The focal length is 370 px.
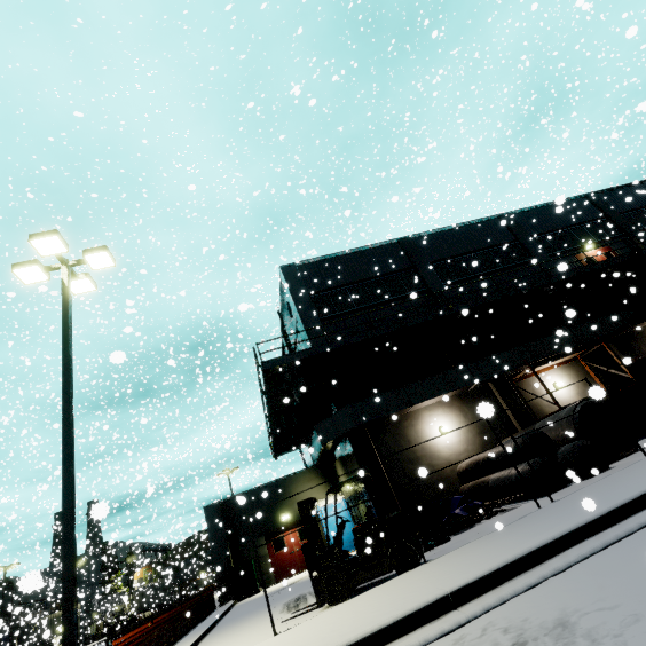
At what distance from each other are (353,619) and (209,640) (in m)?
7.86

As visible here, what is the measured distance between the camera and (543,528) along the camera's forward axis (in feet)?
20.7

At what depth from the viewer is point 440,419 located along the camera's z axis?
59.3ft

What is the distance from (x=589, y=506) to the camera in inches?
222

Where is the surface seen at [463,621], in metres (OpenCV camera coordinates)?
(1.66, 3.54, 4.53)

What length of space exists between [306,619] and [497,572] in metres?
4.94

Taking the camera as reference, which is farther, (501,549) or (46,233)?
(46,233)

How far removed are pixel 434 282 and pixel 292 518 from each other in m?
16.6

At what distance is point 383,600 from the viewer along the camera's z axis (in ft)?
19.8

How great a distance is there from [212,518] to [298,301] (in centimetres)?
1378

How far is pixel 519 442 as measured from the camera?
12201 mm

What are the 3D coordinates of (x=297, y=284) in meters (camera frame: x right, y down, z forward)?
(-1.52, -2.28, 21.29)

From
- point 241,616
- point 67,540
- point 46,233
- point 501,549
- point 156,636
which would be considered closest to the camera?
point 501,549

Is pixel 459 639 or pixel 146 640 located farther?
pixel 146 640

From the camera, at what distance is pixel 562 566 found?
4902 mm

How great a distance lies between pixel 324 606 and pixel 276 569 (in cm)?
1492

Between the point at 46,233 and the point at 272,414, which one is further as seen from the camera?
the point at 272,414

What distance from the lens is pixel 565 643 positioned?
3230 mm

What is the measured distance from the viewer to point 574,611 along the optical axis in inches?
147

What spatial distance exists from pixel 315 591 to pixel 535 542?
203 inches

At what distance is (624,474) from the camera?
800 centimetres

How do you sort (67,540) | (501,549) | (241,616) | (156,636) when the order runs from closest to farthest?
(501,549) → (67,540) → (156,636) → (241,616)

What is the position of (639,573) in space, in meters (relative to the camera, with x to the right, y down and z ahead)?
(3.26, 2.57, 3.95)
